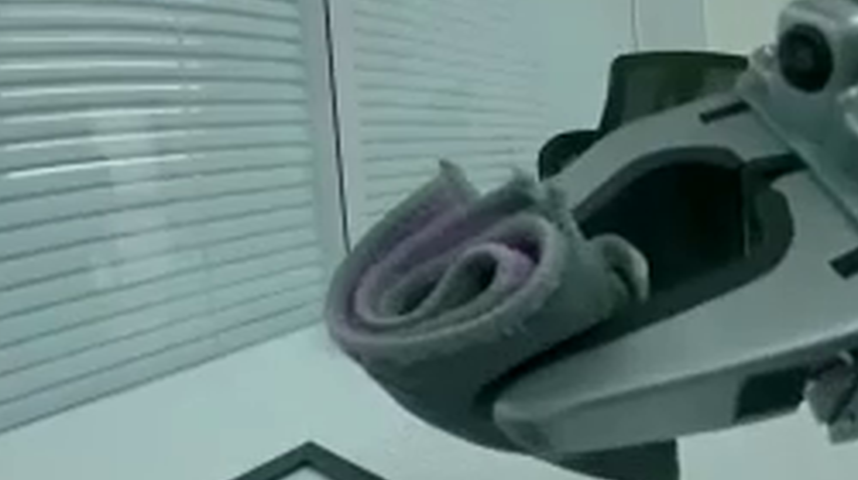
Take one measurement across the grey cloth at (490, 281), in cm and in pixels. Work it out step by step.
Actual size ~ 6.0 cm
Endpoints: (396, 396), (560, 197)
Apparent size = sqrt((560 - 396)**2 + (396 - 197)**2) = 258 px
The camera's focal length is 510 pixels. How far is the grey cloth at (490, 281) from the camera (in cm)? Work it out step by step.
Distance = focal length * actual size / apparent size = 510 * 6.0 / 258 = 11.9 cm
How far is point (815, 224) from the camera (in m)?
0.101
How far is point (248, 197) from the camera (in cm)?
51.8
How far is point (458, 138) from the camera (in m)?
0.726
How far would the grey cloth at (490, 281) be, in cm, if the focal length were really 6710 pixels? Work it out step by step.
Distance = focal length * actual size / apparent size = 6710 * 6.0 / 258 = 156.0 cm
